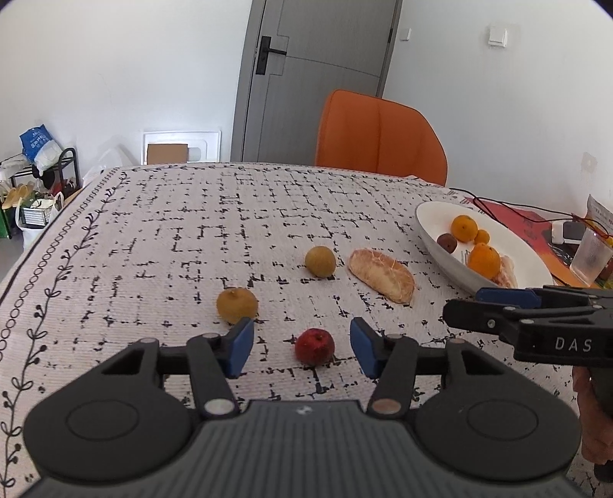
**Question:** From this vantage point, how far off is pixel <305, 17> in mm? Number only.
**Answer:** 1176

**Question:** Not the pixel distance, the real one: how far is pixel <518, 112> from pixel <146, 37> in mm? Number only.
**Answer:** 1786

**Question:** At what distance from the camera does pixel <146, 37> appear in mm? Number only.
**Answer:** 1013

